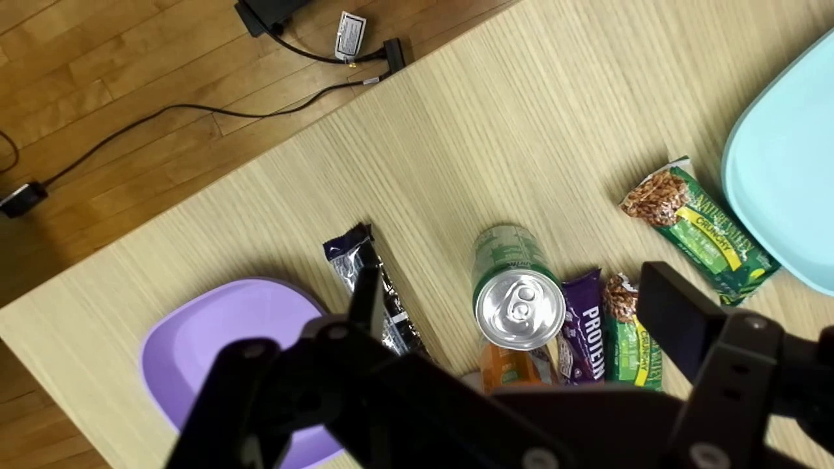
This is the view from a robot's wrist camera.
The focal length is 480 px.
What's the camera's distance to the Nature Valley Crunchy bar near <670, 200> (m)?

0.343 meters.

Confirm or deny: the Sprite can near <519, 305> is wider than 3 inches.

No.

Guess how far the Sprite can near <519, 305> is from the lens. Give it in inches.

11.3 inches.

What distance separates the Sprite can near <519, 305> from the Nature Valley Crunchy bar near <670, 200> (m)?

0.148 meters.

